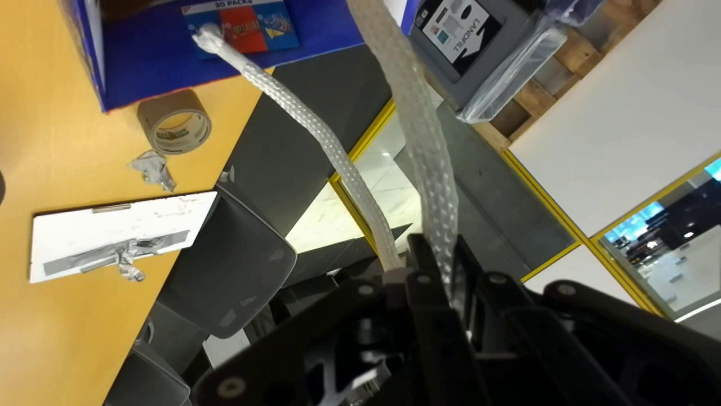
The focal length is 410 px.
I want to know how far the spot at (504, 257) is from the spot at (22, 88). (in cm) Answer in JSON.
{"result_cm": 344.9}
Which one's nearer, the spot at (31, 206) or the spot at (36, 338)? Answer in JSON.
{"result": "spot at (31, 206)"}
how about the spot at (314, 354), is it farther than 19 centimeters from the camera
Answer in JSON.
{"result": false}
Along the viewing direction, how far away is the spot at (562, 130) in cm? Answer in JSON.
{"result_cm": 227.7}
Between the spot at (659, 39) and the spot at (22, 88), what's closest to the camera? Answer in JSON.
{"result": "spot at (22, 88)"}
The spot at (504, 257) is less than 620 centimeters from camera, true? Answer in JSON.
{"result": true}
What is the Euclidean distance between the spot at (36, 338) and the spot at (659, 39) in cm? Answer in JSON.
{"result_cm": 263.0}
